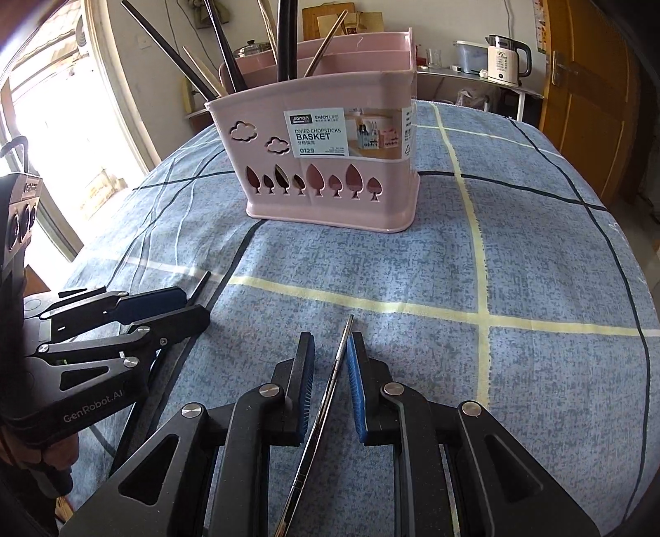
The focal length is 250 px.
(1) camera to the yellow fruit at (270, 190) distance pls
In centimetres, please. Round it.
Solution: No yellow fruit in this image
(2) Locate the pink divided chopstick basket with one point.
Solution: (322, 182)
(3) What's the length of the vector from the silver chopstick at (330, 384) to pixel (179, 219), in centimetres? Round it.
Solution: About 23 cm
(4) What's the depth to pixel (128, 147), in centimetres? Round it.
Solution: About 94 cm
